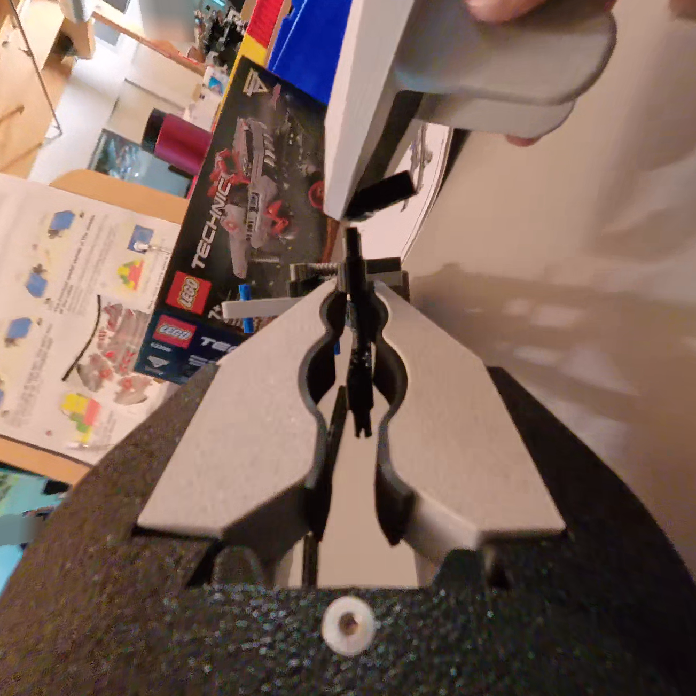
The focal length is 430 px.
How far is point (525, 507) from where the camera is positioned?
6.8cm

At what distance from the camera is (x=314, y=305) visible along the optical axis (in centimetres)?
11.8

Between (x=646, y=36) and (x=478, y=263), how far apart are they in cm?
11.3

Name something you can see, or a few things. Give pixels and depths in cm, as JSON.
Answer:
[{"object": "thin black studless beam", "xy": [360, 364], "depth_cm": 13.1}, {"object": "grey table", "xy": [672, 317], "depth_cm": 13.4}, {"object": "black lego box", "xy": [239, 217], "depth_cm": 39.3}, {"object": "white illustrated sheet", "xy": [6, 289], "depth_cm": 49.6}]

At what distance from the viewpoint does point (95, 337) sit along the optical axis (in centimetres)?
48.6

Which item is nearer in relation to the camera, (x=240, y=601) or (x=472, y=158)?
(x=240, y=601)

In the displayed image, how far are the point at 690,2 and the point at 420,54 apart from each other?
7.1 cm

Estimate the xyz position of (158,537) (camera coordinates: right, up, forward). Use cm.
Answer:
(-2.8, -2.8, 6.5)

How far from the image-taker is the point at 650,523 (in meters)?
0.066

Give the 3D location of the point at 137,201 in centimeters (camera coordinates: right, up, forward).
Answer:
(-24.6, 17.4, 50.0)

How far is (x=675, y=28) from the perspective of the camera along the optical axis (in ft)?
0.523

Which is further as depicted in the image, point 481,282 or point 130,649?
point 481,282

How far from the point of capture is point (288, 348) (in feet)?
0.336

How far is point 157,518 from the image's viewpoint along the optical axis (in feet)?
0.220

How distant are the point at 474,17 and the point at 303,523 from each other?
0.380ft

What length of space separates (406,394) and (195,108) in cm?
248.0

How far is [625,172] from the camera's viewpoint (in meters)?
0.162

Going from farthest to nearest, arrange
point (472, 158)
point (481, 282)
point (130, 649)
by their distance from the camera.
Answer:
1. point (472, 158)
2. point (481, 282)
3. point (130, 649)
